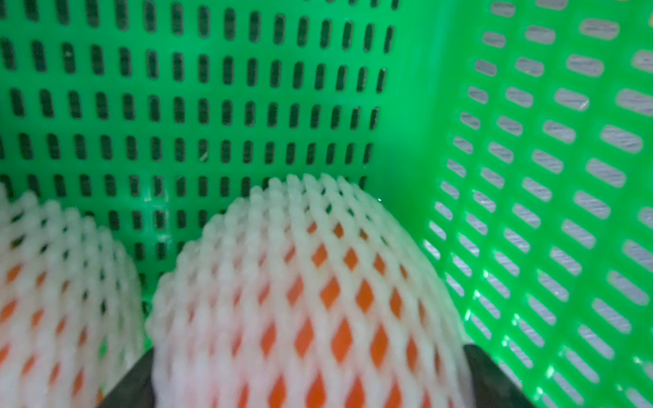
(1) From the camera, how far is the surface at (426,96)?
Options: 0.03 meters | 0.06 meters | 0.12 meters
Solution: 0.12 meters
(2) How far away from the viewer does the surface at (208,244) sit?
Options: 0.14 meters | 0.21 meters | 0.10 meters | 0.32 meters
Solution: 0.10 meters
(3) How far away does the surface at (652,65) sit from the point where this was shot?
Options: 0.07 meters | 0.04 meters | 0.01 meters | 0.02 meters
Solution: 0.07 meters
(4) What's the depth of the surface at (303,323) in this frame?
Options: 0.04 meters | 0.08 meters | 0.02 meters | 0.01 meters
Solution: 0.08 meters
